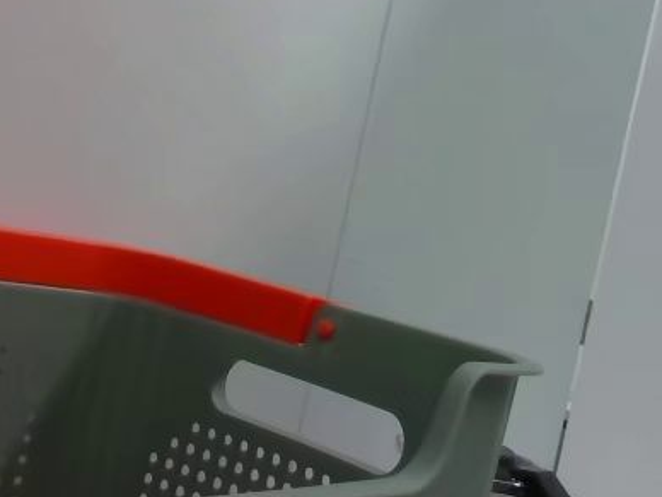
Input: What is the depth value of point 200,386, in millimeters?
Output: 499 mm
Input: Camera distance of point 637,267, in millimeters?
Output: 950 mm
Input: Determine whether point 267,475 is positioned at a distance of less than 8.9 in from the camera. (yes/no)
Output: no
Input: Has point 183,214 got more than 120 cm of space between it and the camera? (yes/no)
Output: no
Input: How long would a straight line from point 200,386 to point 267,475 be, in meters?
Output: 0.057 m
